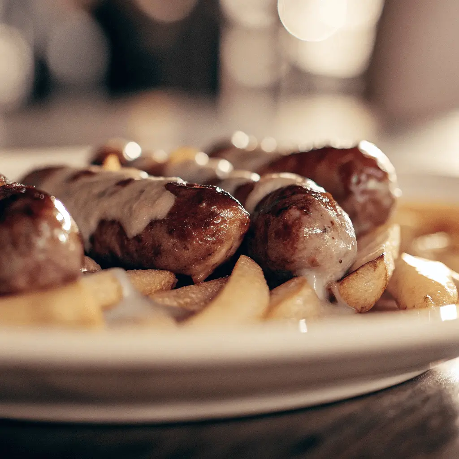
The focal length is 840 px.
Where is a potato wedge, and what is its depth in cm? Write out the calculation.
Position in the image: (370, 269)
Opposite edges: (351, 306), (394, 224)
Apparent span = √((394 − 351)² + (306 − 224)²) = 93 px
Physical span ≈ 3.2 cm
Depth = focal length × physical span / apparent span = 840 × 3.2 / 93 = 28.9 cm
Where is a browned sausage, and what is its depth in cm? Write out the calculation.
Position in the image: (148, 220)
Opposite edges: (23, 179), (240, 242)
Apparent span = √((240 − 23)² + (242 − 179)²) = 226 px
Physical span ≈ 7.9 cm
Depth = focal length × physical span / apparent span = 840 × 7.9 / 226 = 29.4 cm
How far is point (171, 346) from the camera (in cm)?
21.0
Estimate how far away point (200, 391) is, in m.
0.225
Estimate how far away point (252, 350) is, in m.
0.212
